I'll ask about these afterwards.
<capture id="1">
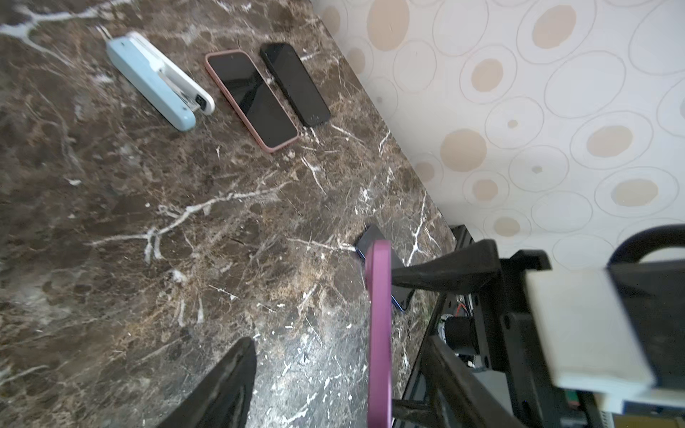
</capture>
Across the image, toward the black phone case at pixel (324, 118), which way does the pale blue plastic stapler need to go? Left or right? right
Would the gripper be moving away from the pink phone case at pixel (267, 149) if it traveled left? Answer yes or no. no
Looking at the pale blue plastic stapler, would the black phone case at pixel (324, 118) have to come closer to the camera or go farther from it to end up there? closer
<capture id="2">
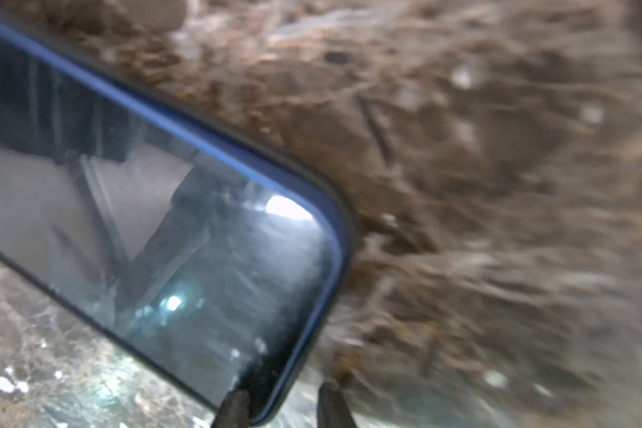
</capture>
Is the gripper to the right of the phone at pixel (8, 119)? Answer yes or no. yes
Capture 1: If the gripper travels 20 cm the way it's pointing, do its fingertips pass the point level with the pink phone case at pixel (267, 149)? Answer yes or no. no
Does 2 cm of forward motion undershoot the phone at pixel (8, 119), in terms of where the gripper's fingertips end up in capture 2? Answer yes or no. yes
